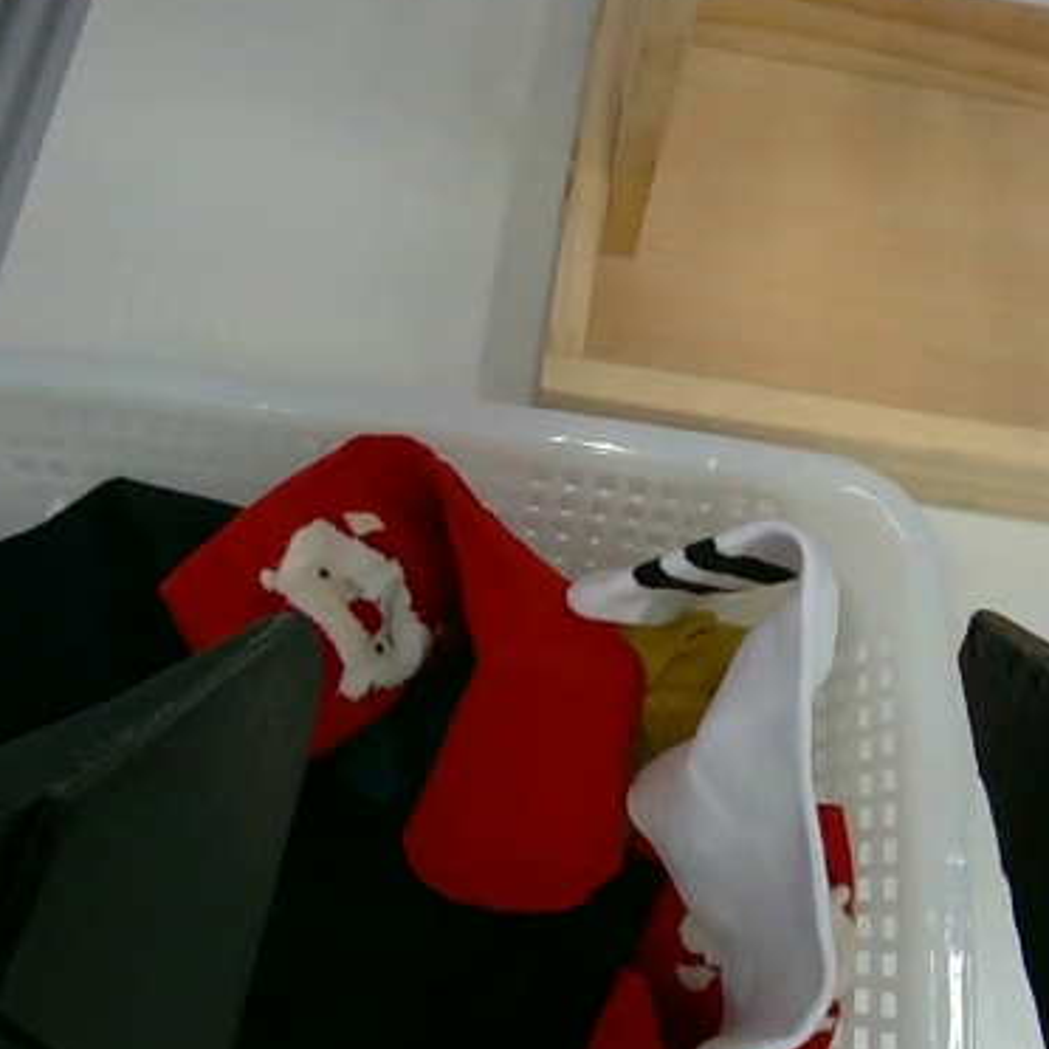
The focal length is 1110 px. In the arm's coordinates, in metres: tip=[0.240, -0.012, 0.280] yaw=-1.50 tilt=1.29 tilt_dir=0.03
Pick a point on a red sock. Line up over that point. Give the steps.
Red sock: at (523, 726)
Going straight down, the gripper lands at: (551, 827)
Error right in the image ≈ -0.010 m
Error up in the image ≈ 0.025 m
Image right, in the arm's axes = (cos(yaw), sin(yaw)) = (cos(-1.50), sin(-1.50)) = (0.071, -0.997)
Image up, in the arm's axes = (-sin(yaw), cos(yaw)) = (0.997, 0.071)
Move = error right * image right + error up * image up = -0.010 * (0.071, -0.997) + 0.025 * (0.997, 0.071) = (0.024, 0.012) m
Target = tip + move = (0.240, -0.012) + (0.024, 0.012) = (0.264, 0.000) m
Distance to move = sqrt(0.024^2 + 0.012^2) = 0.027 m
Lined up before moving (within 0.02 m)? 0.027 >= 0.02, so no
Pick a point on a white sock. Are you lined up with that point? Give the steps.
White sock: at (762, 782)
Going straight down, the gripper lands at: (551, 827)
Error right in the image ≈ 0.055 m
Error up in the image ≈ 0.008 m
Image right, in the arm's axes = (cos(yaw), sin(yaw)) = (cos(-1.50), sin(-1.50)) = (0.071, -0.997)
Image up, in the arm's axes = (-sin(yaw), cos(yaw)) = (0.997, 0.071)
Move = error right * image right + error up * image up = 0.055 * (0.071, -0.997) + 0.008 * (0.997, 0.071) = (0.012, -0.054) m
Target = tip + move = (0.240, -0.012) + (0.012, -0.054) = (0.252, -0.066) m
Distance to move = sqrt(0.012^2 + (-0.054)^2) = 0.055 m
Lined up (within 0.02 m)? 0.055 >= 0.02, so no
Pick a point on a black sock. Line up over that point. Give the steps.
Black sock: at (43, 627)
Going straight down, the gripper lands at: (551, 827)
Error right in the image ≈ -0.153 m
Error up in the image ≈ 0.053 m
Image right, in the arm's axes = (cos(yaw), sin(yaw)) = (cos(-1.50), sin(-1.50)) = (0.071, -0.997)
Image up, in the arm's axes = (-sin(yaw), cos(yaw)) = (0.997, 0.071)
Move = error right * image right + error up * image up = -0.153 * (0.071, -0.997) + 0.053 * (0.997, 0.071) = (0.042, 0.156) m
Target = tip + move = (0.240, -0.012) + (0.042, 0.156) = (0.282, 0.144) m
Distance to move = sqrt(0.042^2 + 0.156^2) = 0.162 m
Lined up before moving (within 0.02 m)? 0.162 >= 0.02, so no
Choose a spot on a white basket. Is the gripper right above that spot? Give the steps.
White basket: at (912, 669)
Going straight down, the gripper lands at: (551, 827)
Error right in the image ≈ 0.103 m
Error up in the image ≈ 0.044 m
Image right, in the arm's axes = (cos(yaw), sin(yaw)) = (cos(-1.50), sin(-1.50)) = (0.071, -0.997)
Image up, in the arm's axes = (-sin(yaw), cos(yaw)) = (0.997, 0.071)
Move = error right * image right + error up * image up = 0.103 * (0.071, -0.997) + 0.044 * (0.997, 0.071) = (0.051, -0.100) m
Target = tip + move = (0.240, -0.012) + (0.051, -0.100) = (0.291, -0.112) m
Distance to move = sqrt(0.051^2 + (-0.100)^2) = 0.112 m
Lined up (within 0.02 m)? 0.112 >= 0.02, so no
